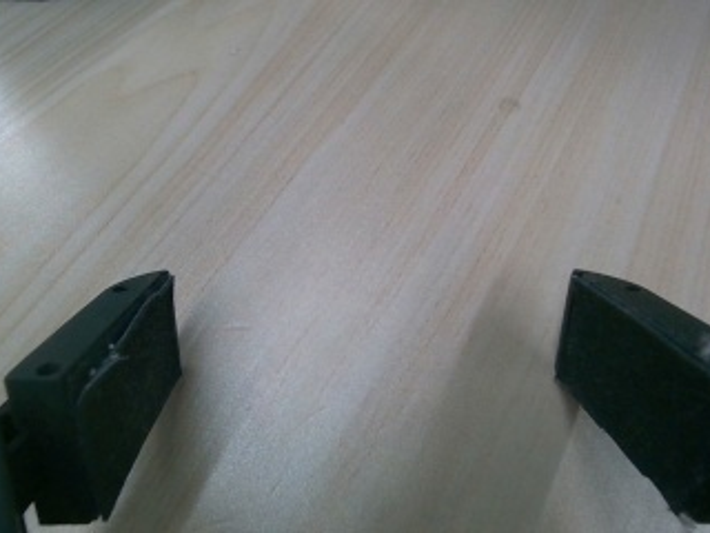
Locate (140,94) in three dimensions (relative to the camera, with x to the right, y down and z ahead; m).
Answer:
(-0.064, -0.052, 0.140)

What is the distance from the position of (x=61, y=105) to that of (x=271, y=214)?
0.075 m

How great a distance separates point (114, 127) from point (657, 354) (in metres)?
0.138

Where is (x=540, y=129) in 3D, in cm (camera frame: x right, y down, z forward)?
(5.3, -3.9, 14.2)

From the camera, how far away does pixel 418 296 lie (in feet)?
0.374

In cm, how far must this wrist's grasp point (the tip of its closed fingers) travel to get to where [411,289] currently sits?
1.2

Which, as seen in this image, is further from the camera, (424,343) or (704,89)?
(704,89)

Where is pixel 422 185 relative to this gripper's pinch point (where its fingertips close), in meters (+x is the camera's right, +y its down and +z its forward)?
(0.016, -0.029, 0.016)

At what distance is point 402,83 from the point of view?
0.148 metres

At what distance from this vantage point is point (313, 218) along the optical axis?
0.123m

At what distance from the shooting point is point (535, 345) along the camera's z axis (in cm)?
11.0

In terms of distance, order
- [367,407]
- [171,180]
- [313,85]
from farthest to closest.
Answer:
[313,85]
[171,180]
[367,407]

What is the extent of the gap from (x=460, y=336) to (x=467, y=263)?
19 millimetres

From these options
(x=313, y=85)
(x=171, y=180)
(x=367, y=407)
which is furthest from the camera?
(x=313, y=85)

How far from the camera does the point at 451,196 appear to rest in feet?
0.421

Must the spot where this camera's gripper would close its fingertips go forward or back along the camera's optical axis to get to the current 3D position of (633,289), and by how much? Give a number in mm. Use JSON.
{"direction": "back", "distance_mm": 34}

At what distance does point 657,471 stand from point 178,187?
116 mm

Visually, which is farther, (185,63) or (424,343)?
(185,63)

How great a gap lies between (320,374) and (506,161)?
0.078 meters

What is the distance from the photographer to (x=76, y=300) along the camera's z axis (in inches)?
4.24

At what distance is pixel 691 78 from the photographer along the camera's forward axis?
15.6cm

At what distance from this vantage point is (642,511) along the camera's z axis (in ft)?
0.313

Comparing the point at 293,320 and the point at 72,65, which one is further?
the point at 72,65

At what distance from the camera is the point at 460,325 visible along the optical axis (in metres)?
0.111

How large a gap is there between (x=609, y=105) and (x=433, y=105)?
5.3 cm

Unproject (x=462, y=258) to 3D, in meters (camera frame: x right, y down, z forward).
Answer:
(0.026, -0.002, 0.120)

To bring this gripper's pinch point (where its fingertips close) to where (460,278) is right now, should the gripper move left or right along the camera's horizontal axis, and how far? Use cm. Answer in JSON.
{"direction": "right", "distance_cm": 2.3}
